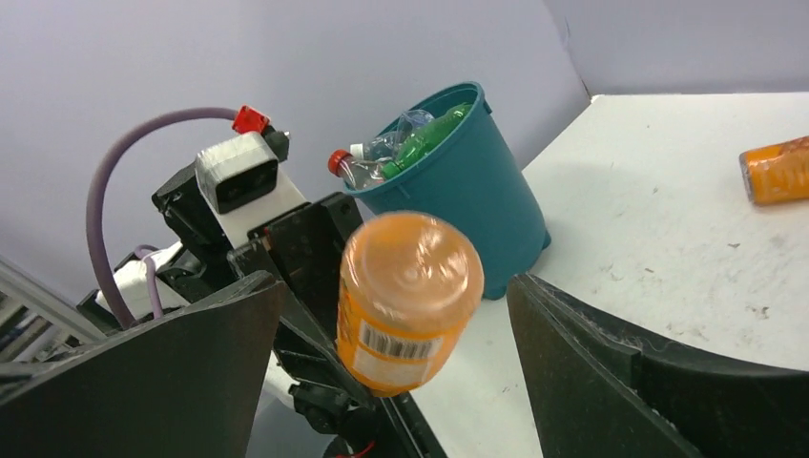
For alignment with the gripper, which side of the frame should the green bottle be shifted toward?
A: left B: right
Answer:
A
Which side should the teal bin at <465, 186> be moved toward, right or left in this photo, to come in line with the gripper?
A: right B: left
Answer:
B
Would the fingertips overshoot the level of the green bottle were the gripper moved 50 centimeters forward along its axis?
A: Yes B: No
Answer:
A
Determine whether a 60 centimeters forward translation of the gripper moves the fingertips beyond the point level with the teal bin at <465, 186>.
A: Yes B: No
Answer:
A
